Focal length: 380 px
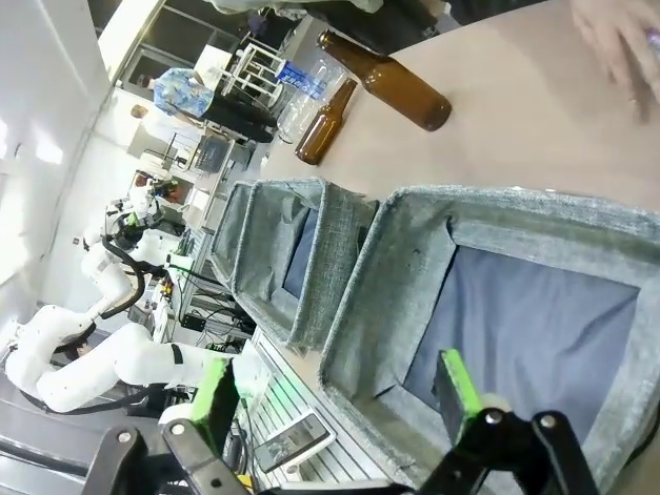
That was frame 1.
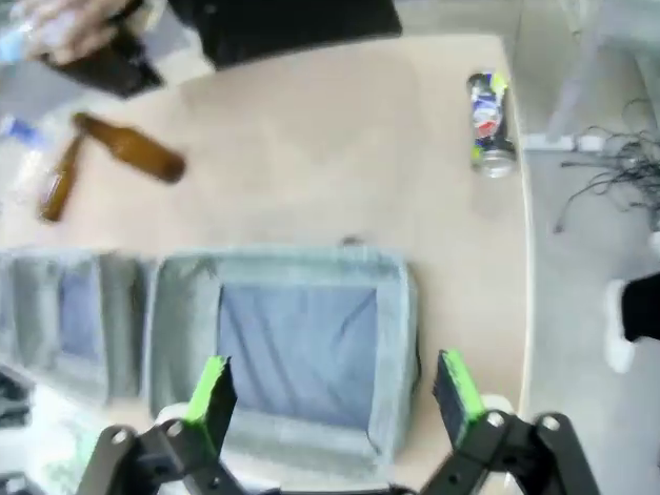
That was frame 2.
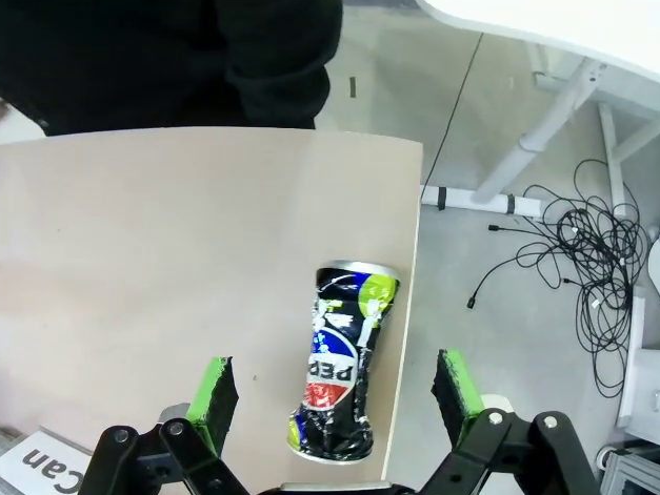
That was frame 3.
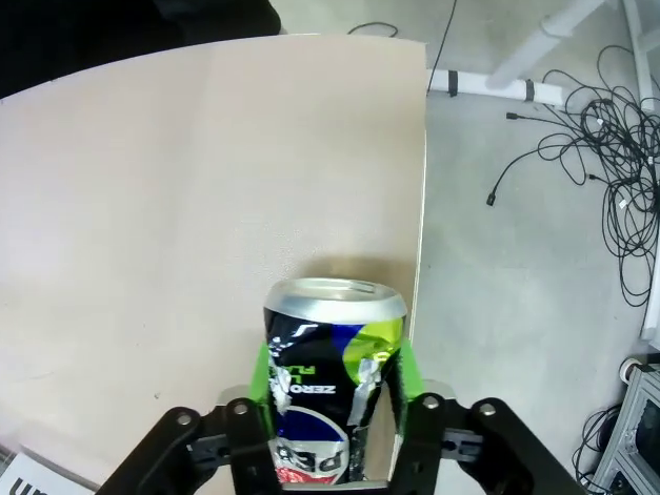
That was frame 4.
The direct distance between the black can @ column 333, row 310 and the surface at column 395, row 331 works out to 0.9 inches.
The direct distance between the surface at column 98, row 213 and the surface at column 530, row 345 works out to 44.5 inches.
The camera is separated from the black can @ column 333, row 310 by 4.3 inches.
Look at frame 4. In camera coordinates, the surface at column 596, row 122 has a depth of 34.9 inches.
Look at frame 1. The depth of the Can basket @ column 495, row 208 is 11.3 inches.
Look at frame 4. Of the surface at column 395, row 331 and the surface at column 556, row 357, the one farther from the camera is the surface at column 556, row 357.
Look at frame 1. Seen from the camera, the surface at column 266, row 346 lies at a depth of 40.2 inches.
